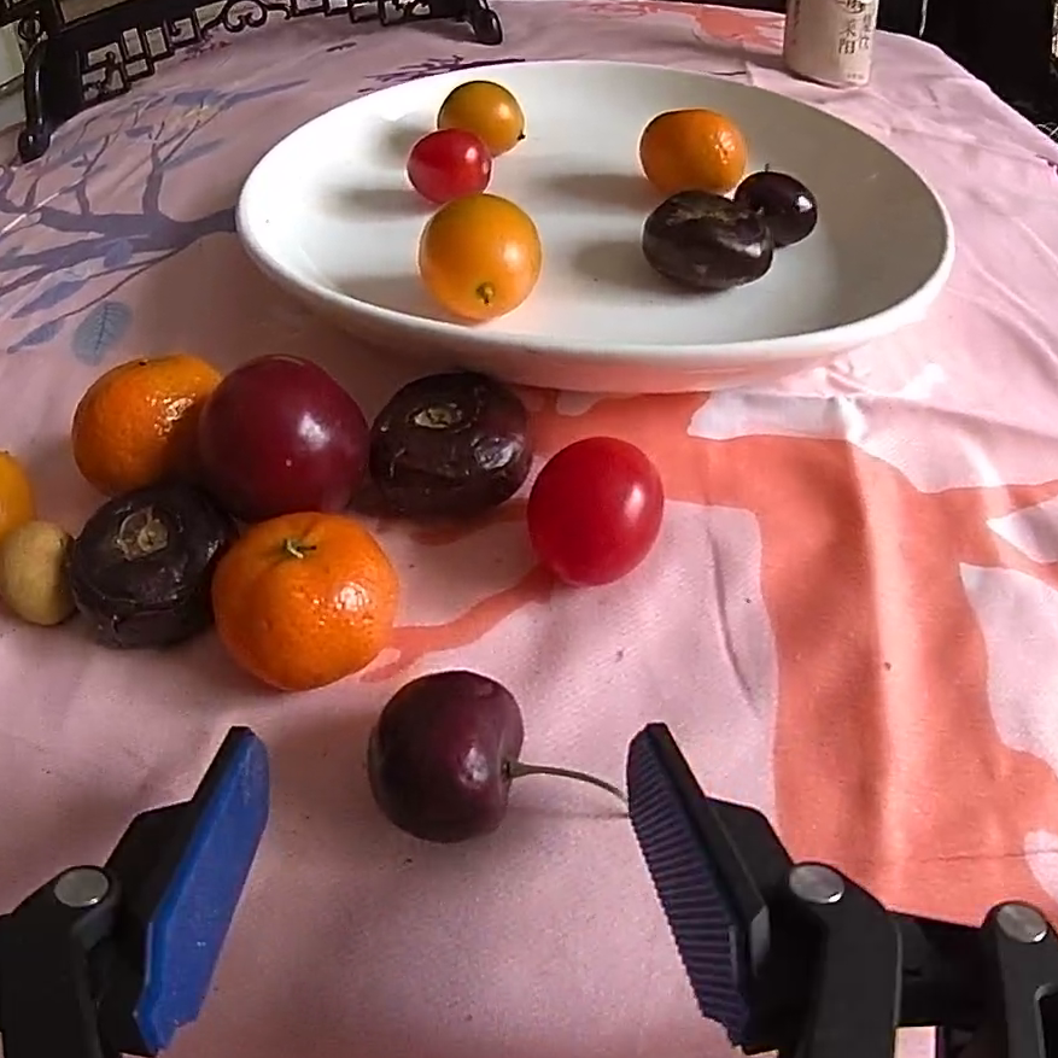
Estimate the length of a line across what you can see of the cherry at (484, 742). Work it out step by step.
Real size ≈ 2.6 cm
Endpoints: (466, 671), (503, 816)
Apparent size = √((503 − 466)² + (816 − 671)²) = 150 px
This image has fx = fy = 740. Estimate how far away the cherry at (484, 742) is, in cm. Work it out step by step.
Distance from the camera = focal length × real size ÷ apparent size = 740 × 2.6 ÷ 150 = 12.8 cm
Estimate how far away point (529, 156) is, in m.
0.291
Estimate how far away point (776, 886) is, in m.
0.074
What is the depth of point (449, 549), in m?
0.173
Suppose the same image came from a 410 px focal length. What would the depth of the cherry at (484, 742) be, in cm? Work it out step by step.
Distance from the camera = focal length × real size ÷ apparent size = 410 × 2.6 ÷ 150 = 7.1 cm
